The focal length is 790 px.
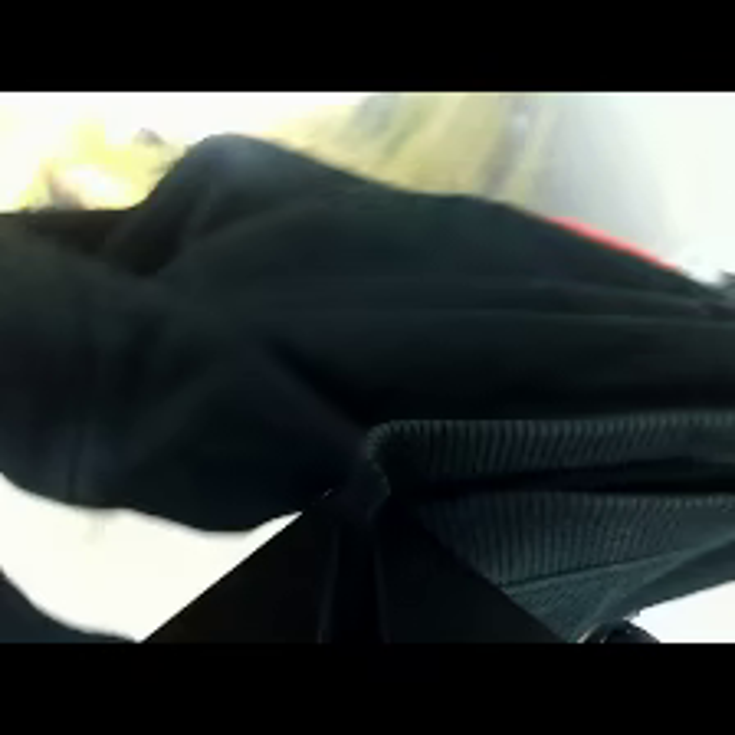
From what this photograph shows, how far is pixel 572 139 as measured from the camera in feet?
1.942

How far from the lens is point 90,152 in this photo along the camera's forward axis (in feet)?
1.049

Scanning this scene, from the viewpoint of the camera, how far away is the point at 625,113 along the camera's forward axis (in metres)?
0.638

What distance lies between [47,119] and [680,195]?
632 mm

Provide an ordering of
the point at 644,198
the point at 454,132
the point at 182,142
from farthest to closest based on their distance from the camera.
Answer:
the point at 644,198 > the point at 454,132 > the point at 182,142

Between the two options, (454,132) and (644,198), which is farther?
(644,198)

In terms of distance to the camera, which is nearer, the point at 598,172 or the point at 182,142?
the point at 182,142

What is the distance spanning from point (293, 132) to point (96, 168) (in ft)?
0.363

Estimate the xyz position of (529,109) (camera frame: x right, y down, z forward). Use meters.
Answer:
(0.128, -0.187, 0.540)

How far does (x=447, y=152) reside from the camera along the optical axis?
489 mm

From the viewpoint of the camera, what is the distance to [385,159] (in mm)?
449

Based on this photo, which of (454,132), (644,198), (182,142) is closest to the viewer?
(182,142)

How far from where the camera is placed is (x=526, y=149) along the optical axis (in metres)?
0.551

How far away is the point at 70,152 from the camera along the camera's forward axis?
31.4 centimetres

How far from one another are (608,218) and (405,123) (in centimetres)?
28.4

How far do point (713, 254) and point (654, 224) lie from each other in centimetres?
16.6

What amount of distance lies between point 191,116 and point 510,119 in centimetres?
25.9

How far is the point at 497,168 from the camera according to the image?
0.532 m

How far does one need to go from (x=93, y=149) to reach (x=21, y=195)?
36mm

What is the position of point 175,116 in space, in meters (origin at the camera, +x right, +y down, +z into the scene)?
(-0.073, -0.116, 0.344)

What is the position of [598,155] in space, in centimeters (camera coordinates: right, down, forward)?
(20.4, -18.0, 62.8)

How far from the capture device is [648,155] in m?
0.686

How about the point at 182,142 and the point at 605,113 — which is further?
the point at 605,113
